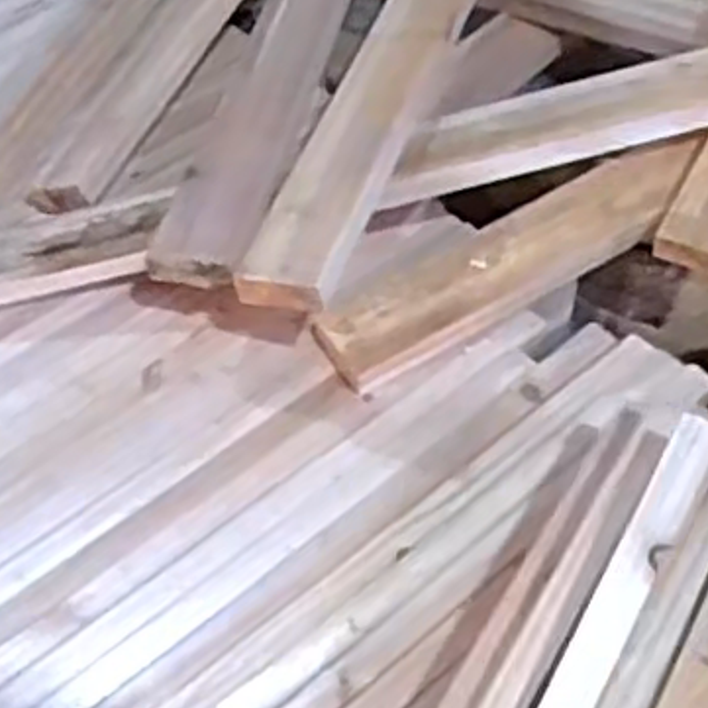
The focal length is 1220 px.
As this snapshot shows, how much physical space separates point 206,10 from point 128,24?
58mm

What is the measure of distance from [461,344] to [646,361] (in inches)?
4.07

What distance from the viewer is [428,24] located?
770mm

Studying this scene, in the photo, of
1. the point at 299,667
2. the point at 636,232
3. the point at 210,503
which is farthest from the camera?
the point at 636,232

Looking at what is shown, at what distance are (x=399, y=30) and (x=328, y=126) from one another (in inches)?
3.99

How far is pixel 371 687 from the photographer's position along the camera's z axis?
0.577 metres

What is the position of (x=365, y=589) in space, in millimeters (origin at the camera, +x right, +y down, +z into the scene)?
(6, 117, 609)

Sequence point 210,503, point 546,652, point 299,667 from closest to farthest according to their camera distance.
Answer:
1. point 546,652
2. point 299,667
3. point 210,503

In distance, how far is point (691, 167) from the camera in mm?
720

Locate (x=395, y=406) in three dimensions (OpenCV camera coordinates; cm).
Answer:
(2.3, 3.0, 68.2)

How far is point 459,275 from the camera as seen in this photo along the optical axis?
70.6 centimetres

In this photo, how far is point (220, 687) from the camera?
57.2 cm

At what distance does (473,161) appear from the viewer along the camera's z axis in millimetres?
714

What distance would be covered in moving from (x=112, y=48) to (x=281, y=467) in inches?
14.16

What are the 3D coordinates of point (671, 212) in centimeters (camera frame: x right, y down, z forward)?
(17.7, -7.9, 68.6)

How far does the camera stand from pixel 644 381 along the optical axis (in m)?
0.680

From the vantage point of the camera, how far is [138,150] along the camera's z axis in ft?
2.652

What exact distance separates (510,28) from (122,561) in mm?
495

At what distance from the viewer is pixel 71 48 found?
83.9 cm

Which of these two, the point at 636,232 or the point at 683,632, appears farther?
the point at 636,232

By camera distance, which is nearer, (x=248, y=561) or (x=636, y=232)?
(x=248, y=561)

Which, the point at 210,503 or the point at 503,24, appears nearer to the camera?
the point at 210,503

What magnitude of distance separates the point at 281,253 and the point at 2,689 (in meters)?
0.259
